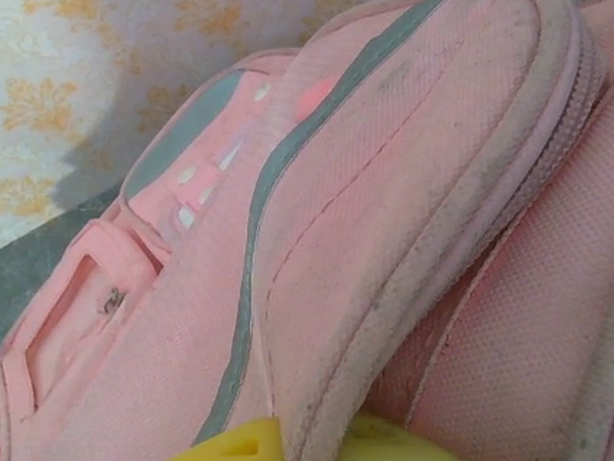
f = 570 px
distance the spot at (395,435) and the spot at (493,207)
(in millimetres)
around 36 millimetres
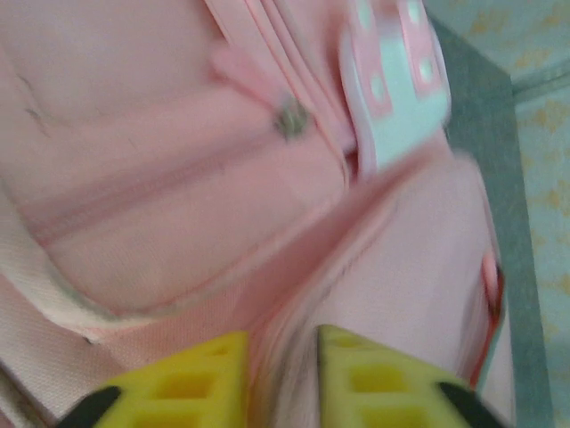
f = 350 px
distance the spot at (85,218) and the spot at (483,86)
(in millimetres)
around 588 millimetres
